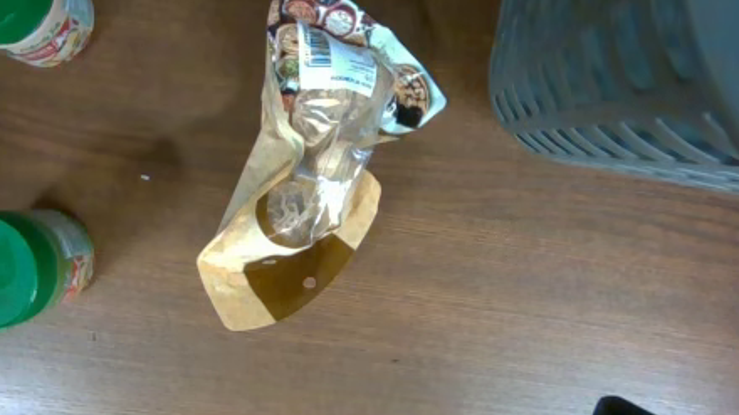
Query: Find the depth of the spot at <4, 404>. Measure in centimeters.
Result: 34.9 cm
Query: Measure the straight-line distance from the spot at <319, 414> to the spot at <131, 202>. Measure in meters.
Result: 0.196 m
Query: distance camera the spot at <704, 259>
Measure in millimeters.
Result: 394 mm
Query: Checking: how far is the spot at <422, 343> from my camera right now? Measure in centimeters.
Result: 37.7 cm
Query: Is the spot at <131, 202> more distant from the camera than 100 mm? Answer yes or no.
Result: Yes
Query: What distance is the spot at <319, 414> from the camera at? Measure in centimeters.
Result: 37.1 cm
